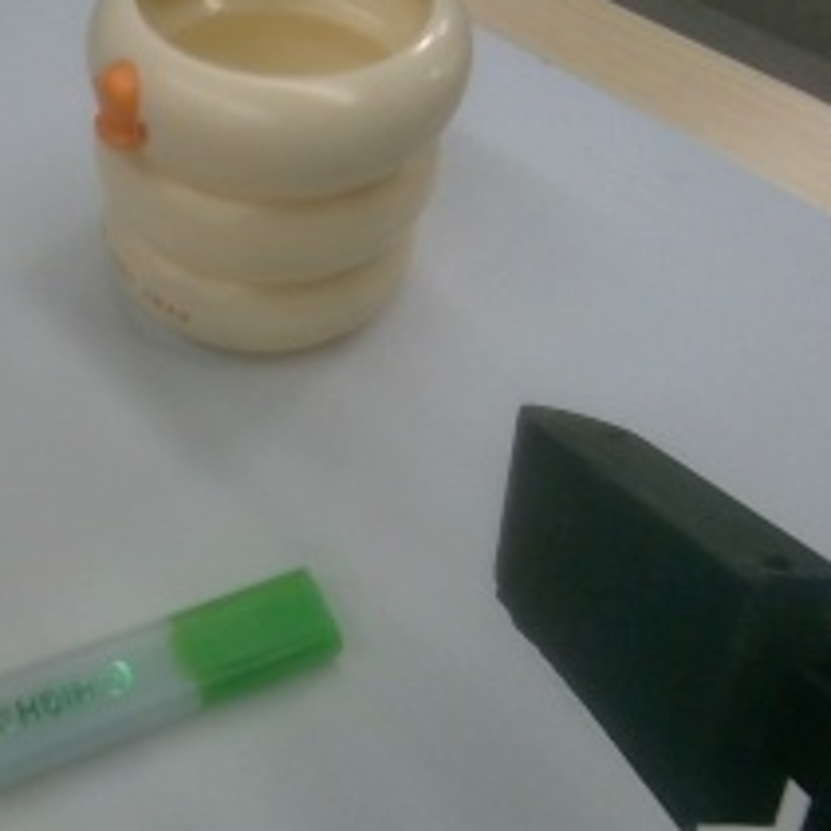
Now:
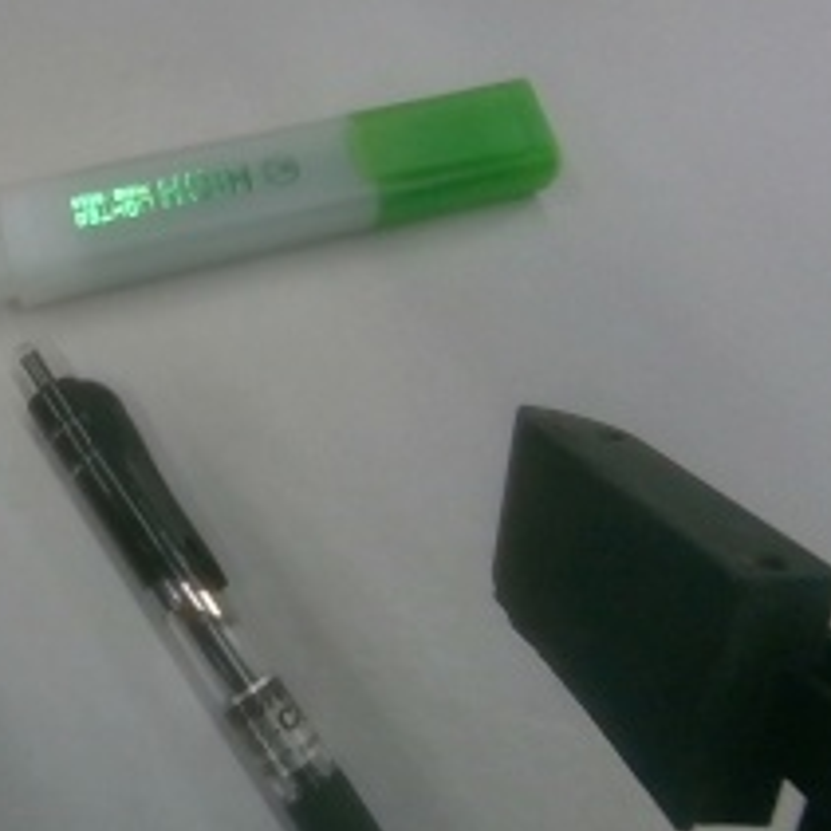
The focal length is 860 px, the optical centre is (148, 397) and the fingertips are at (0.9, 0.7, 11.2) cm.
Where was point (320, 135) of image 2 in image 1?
[149, 641]
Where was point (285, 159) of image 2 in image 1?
[122, 668]
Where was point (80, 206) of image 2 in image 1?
out of view
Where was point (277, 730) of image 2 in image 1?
out of view
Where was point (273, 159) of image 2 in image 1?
[112, 669]
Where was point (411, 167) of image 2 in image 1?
[224, 660]
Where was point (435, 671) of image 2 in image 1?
out of view
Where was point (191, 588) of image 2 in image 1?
out of view
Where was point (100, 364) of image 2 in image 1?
out of view
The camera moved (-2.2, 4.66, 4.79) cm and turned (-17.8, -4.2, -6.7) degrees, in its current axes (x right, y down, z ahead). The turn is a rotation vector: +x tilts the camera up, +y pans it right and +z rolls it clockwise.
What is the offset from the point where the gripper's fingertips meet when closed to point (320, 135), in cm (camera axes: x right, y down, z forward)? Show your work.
In image 1: (149, 641)
Lens distortion: small
Without the rotation = (149, 641) rotated by (17.8, 4.2, 6.7) degrees = (199, 370)
Disparity in y = 370 − 135 = 235 px
Pixels from centre = 370 − 397 = -27 px
Depth = (focal length × move down − pixels from centre × move ahead) ÷ disparity = (860 × 4.66 − (-27) × 4.79) ÷ 235 = (4007.6 − (-129.33)) ÷ 235 = 4136.93 ÷ 235 = 17.6 cm
Right of the camera = (x − centre x) × depth ÷ focal length = (320 − 148) × 17.6 ÷ 860 = 3.5 cm
Down from the camera = (y − centre y) × depth ÷ focal length = (135 − 397) × 17.6 ÷ 860 = -5.4 cm
Offset = (right, down, depth) − fingertips = (3.5, -5.4, 17.6) − (0.9, 0.7, 11.2) = (2.6, -6.1, 6.4) cm
Would closing now pinch that exact spot? no
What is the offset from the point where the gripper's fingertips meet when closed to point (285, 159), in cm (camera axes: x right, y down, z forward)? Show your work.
In image 1: (122, 668)
Lens distortion: small
Without the rotation = (122, 668) rotated by (17.8, 4.2, 6.7) degrees = (170, 392)
Disparity in y = 392 − 159 = 233 px
Pixels from centre = 392 − 397 = -5 px
Depth = (focal length × move down − pixels from centre × move ahead) ÷ disparity = (860 × 4.66 − (-5) × 4.79) ÷ 233 = (4007.6 − (-23.95)) ÷ 233 = 4031.55 ÷ 233 = 17.3 cm
Right of the camera = (x − centre x) × depth ÷ focal length = (285 − 148) × 17.3 ÷ 860 = 2.8 cm
Down from the camera = (y − centre y) × depth ÷ focal length = (159 − 397) × 17.3 ÷ 860 = -4.8 cm
Offset = (right, down, depth) − fingertips = (2.8, -4.8, 17.3) − (0.9, 0.7, 11.2) = (1.9, -5.5, 6.1) cm
Would closing now pinch that exact spot? no
